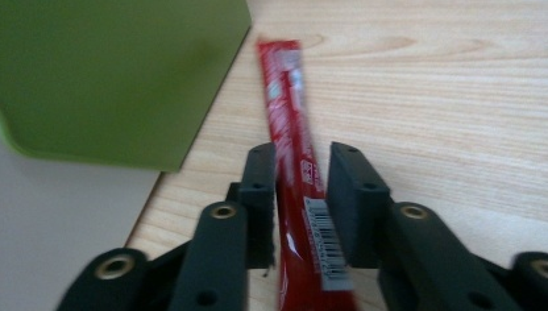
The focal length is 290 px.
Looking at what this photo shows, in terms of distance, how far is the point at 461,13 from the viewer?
0.16 meters

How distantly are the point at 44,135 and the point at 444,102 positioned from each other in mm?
158

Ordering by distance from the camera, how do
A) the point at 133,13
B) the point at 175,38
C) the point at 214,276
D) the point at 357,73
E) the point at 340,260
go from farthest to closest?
the point at 357,73, the point at 175,38, the point at 133,13, the point at 340,260, the point at 214,276

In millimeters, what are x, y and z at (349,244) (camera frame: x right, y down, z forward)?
(21, 24, 78)

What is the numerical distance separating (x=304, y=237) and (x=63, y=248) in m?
0.08

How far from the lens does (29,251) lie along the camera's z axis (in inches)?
3.44

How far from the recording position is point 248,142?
14.7 cm

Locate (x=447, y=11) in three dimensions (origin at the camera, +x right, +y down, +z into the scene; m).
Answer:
(0.102, -0.085, 0.168)

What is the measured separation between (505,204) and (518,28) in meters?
0.10

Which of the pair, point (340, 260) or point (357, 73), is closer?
point (340, 260)

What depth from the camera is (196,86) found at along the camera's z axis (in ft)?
0.49

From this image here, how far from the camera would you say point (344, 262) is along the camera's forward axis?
3.24 inches

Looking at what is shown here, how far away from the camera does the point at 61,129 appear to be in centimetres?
8.7

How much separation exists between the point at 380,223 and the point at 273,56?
0.12 m

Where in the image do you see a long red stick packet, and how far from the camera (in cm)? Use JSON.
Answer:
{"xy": [285, 96], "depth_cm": 13.7}

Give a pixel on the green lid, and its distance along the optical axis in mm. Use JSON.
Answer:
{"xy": [115, 70], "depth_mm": 101}

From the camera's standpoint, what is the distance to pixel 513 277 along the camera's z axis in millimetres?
56

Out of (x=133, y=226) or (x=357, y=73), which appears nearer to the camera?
(x=133, y=226)

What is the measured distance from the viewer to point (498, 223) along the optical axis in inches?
4.09
